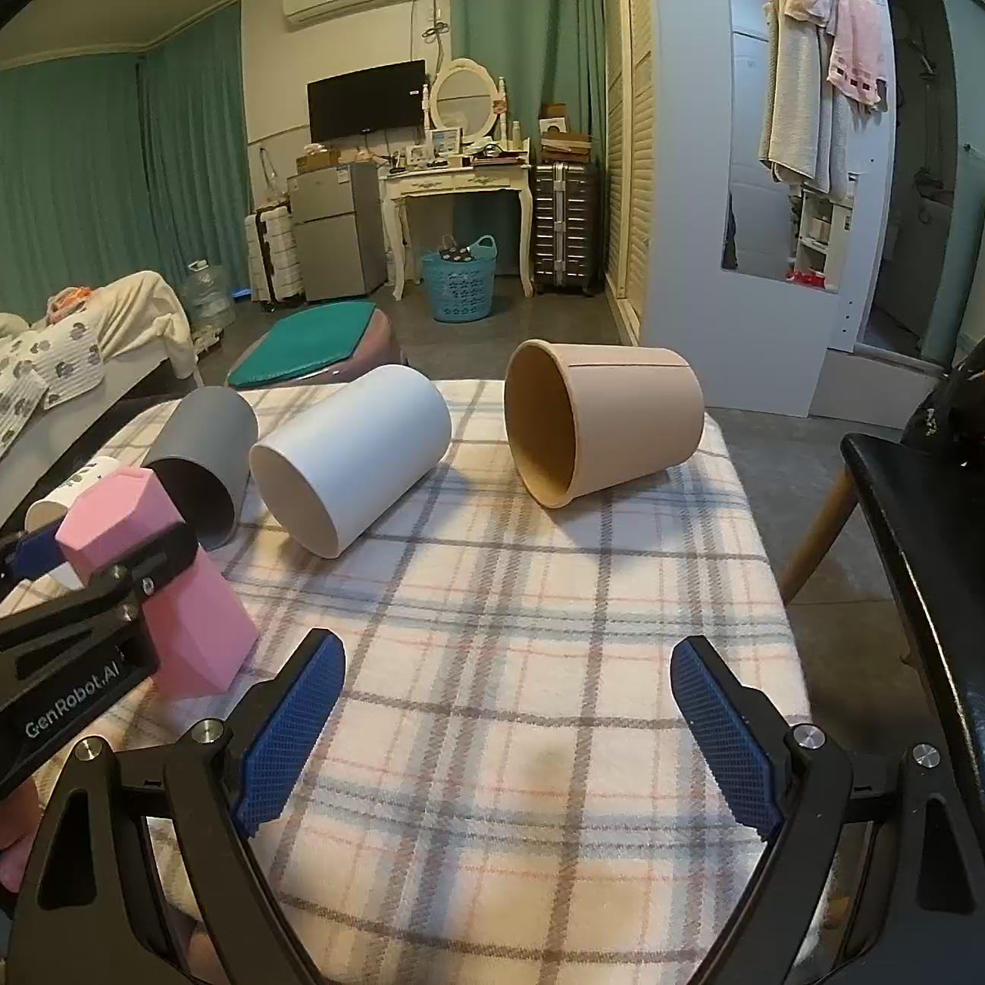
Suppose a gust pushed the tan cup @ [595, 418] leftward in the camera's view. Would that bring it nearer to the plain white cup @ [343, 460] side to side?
yes
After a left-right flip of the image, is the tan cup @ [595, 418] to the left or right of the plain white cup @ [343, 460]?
left
